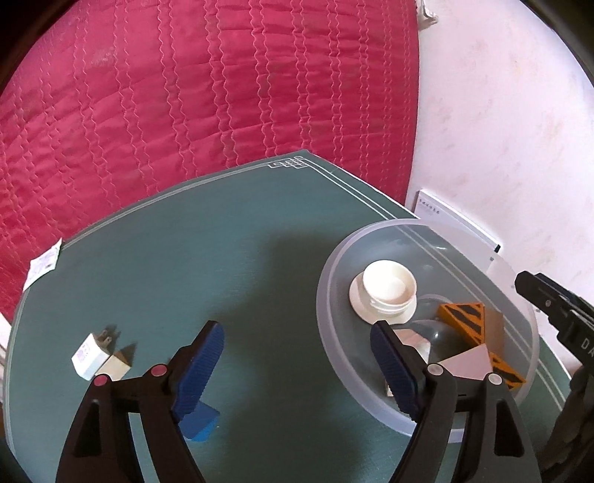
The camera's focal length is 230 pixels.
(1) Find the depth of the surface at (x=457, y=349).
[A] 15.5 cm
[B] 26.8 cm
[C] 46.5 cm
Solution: [A]
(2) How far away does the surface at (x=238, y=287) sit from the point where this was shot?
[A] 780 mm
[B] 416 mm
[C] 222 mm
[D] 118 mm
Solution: [C]
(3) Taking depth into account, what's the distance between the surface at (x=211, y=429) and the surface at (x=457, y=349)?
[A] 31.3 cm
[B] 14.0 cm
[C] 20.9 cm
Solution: [C]
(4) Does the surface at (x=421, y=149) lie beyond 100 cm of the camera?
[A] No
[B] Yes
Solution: [A]
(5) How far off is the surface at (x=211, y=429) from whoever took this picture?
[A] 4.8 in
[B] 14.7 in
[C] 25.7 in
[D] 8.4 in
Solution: [A]
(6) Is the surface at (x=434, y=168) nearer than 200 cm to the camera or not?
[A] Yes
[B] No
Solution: [A]
